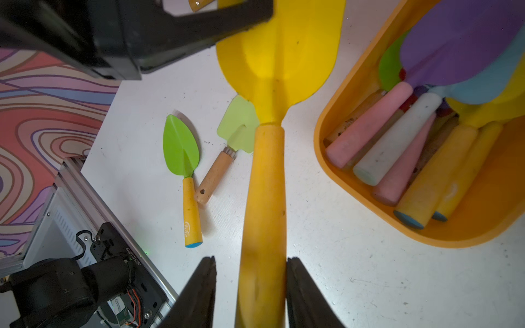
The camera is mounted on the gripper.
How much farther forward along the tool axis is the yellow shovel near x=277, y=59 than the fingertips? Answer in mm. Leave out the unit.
73
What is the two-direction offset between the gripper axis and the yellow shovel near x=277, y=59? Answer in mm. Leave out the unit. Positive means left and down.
(-15, -91)
